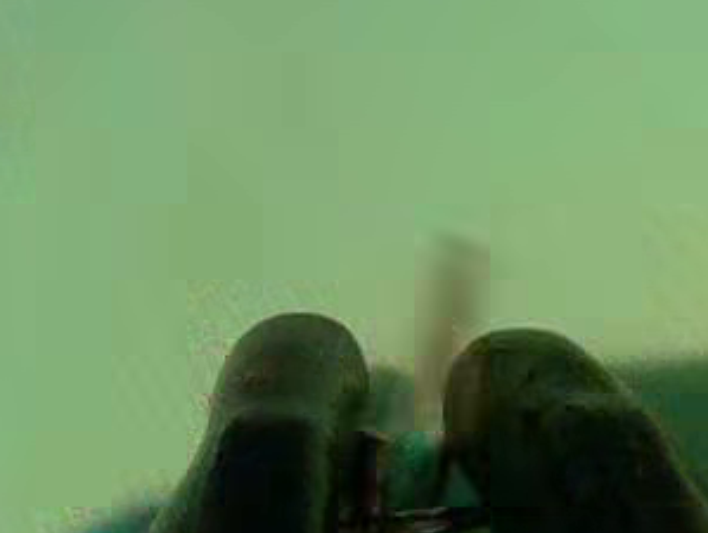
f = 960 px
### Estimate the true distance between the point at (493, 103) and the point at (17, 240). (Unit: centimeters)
They're about 8.2 cm apart.

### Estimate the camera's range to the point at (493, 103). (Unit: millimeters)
Close to 140 mm.

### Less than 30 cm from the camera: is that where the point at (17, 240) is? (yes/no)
Yes.

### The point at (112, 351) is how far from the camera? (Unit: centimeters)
About 14.3 cm.

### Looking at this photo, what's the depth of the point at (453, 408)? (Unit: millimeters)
I'd estimate 114 mm.

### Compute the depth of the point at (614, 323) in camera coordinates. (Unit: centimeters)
11.9 cm, roughly.

